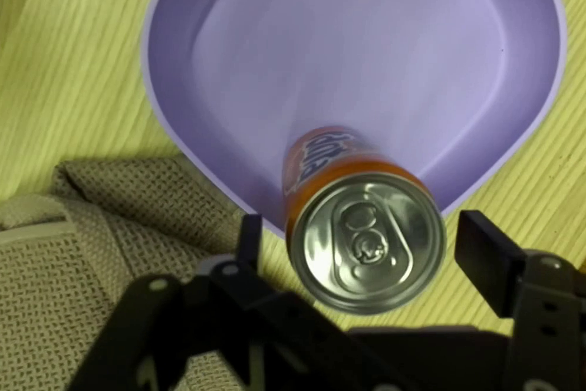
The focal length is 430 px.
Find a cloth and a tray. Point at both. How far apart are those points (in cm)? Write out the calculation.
Cloth: at (17, 296), depth ≈ 24.6 cm
Tray: at (353, 49), depth ≈ 23.9 cm
Gap in the image plane ≈ 23.5 cm
Depth gap = 24.6 − 23.9 = 0.7 cm
Total distance = √(gap in the image plane² + depth gap²) = √(23.5² + 0.7²) = 23.5 cm
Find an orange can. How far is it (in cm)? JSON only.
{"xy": [366, 226], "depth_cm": 15.7}
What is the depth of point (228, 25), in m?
0.23
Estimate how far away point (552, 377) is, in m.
0.07
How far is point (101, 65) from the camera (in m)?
0.24
